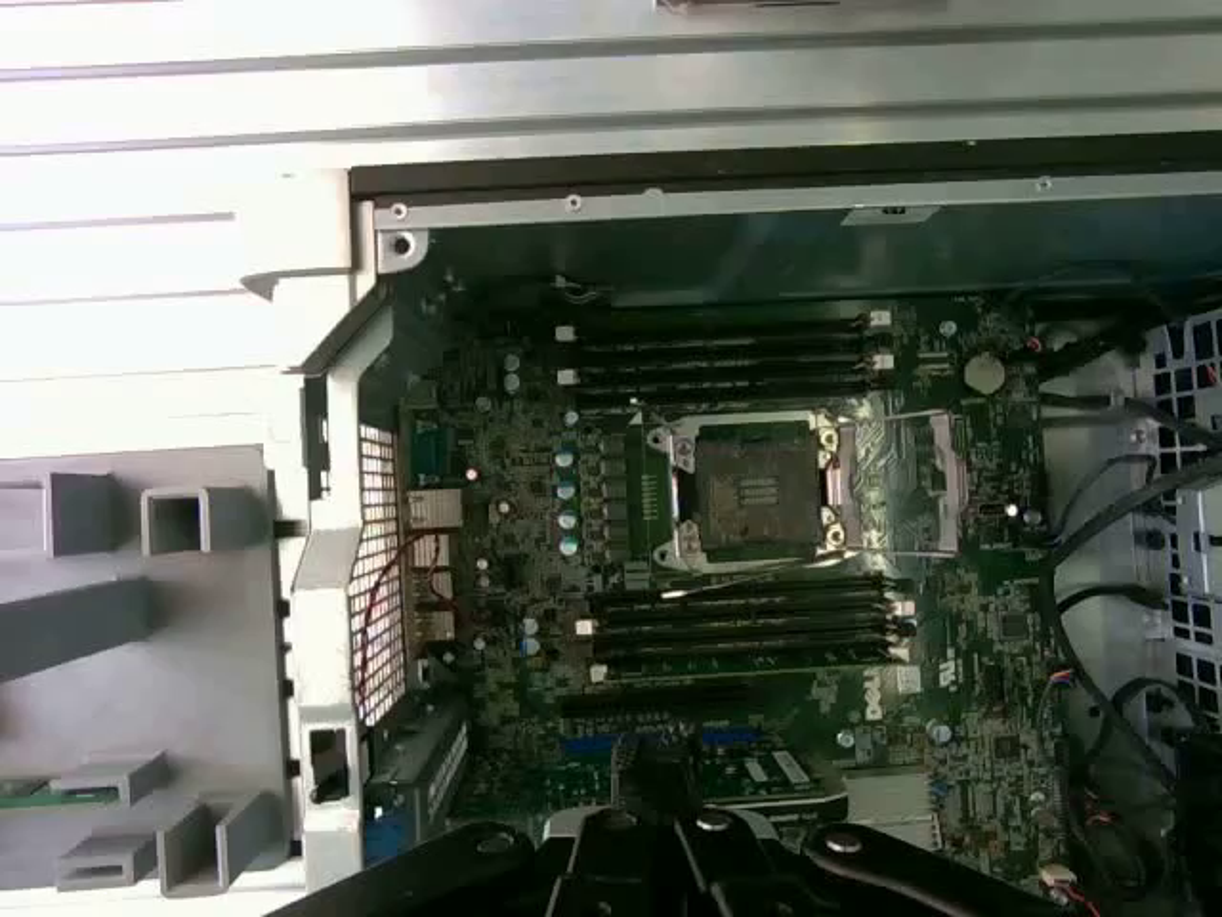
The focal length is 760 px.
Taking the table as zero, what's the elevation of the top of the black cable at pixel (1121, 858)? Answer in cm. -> 2.4 cm.
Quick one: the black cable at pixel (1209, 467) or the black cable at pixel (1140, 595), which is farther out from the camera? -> The black cable at pixel (1140, 595).
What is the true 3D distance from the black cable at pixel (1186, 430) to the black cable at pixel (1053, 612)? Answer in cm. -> 10.7 cm.
